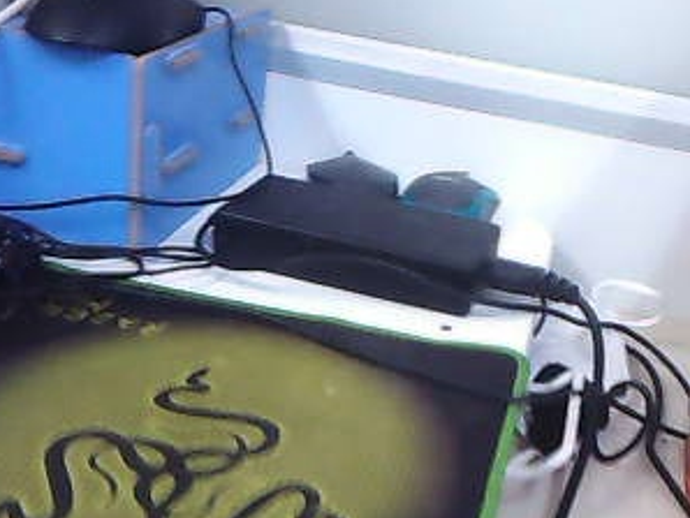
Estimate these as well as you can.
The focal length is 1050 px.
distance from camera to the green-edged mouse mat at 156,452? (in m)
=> approximately 0.444 metres
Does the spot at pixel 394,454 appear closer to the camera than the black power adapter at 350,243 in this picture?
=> yes
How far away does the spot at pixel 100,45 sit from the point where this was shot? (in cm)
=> approximately 56.8 centimetres
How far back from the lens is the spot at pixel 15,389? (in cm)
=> approximately 48.0 centimetres
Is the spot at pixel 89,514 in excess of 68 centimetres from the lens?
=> no
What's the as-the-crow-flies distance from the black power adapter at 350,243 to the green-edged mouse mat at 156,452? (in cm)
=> approximately 18.6 centimetres
